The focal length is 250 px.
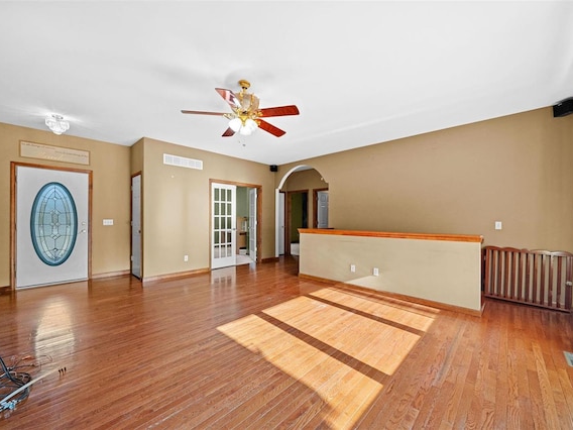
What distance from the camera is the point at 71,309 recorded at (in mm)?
3494

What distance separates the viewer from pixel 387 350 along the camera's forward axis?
7.62 ft

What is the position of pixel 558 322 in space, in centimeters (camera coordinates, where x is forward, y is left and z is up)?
(285, -322, -127)

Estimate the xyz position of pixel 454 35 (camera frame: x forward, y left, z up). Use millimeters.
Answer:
(2029, -1398, 1487)

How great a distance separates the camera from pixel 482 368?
2.01 m

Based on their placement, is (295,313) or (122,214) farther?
(122,214)

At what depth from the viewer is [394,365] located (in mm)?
2087

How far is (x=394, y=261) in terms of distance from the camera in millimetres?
3823

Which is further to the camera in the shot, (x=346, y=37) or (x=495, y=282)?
(x=495, y=282)

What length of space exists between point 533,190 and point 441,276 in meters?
1.80

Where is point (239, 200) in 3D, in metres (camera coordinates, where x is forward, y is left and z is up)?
(8.68, 1.60, 0.50)

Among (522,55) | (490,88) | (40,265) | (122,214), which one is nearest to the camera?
(522,55)

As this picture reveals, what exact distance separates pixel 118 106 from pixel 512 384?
512 centimetres

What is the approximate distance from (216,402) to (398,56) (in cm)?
321

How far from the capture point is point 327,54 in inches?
90.6

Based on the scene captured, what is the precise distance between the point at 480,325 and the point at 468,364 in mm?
1017

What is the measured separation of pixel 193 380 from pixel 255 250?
4947 mm

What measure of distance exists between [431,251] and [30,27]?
4.76 m

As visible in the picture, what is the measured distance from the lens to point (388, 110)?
3488mm

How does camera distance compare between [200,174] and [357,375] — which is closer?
[357,375]

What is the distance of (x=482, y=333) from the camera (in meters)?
2.62

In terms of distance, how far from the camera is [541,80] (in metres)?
2.65

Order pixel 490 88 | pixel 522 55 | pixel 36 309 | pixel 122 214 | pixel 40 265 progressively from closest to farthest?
pixel 522 55 < pixel 490 88 < pixel 36 309 < pixel 40 265 < pixel 122 214
